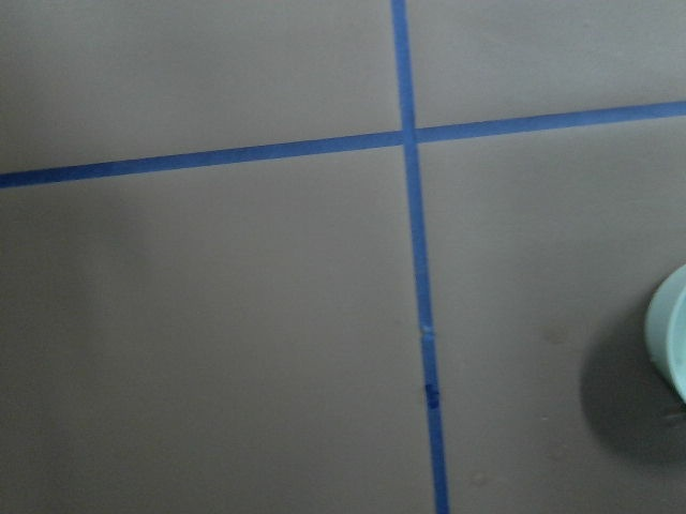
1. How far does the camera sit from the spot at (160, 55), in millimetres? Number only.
336
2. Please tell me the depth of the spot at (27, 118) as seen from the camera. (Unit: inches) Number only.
13.4
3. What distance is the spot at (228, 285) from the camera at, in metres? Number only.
0.344
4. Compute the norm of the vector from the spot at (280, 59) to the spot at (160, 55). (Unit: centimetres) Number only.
8.1
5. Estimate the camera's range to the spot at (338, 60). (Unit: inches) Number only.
13.2
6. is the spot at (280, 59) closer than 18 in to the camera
Yes
